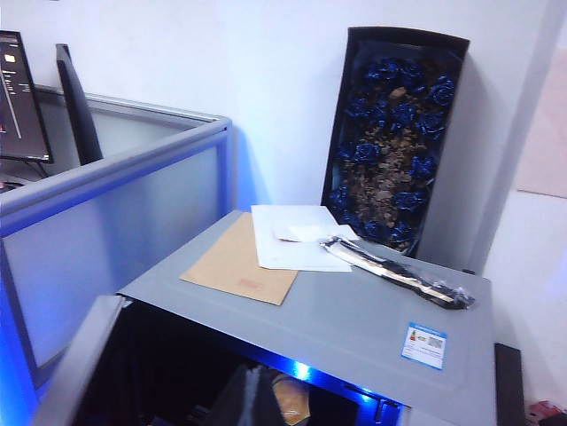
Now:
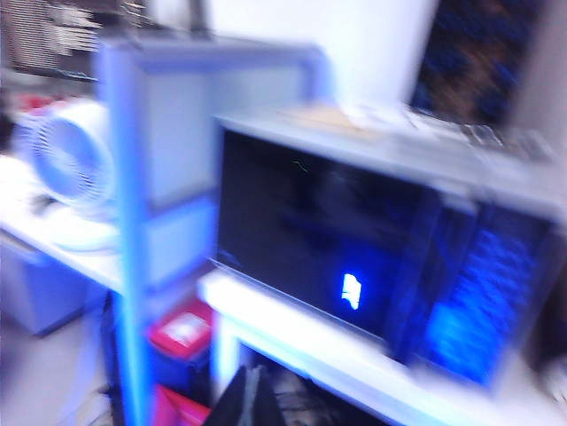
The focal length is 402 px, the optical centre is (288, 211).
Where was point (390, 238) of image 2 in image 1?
out of view
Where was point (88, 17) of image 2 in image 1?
out of view
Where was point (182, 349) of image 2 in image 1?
out of view
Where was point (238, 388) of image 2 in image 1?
on the gripper
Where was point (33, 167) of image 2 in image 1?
out of view
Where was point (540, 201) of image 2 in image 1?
out of view
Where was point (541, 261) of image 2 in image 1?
out of view
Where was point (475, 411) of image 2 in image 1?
out of view
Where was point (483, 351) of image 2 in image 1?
out of view
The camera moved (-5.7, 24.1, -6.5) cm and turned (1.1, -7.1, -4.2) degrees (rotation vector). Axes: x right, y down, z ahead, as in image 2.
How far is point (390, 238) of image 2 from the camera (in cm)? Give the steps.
Same point in image 1: out of view, so can't triangulate
Estimated depth ≈ 48.4 cm
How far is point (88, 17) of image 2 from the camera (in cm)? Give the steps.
Same point in image 1: out of view, so can't triangulate
Estimated depth ≈ 124.7 cm
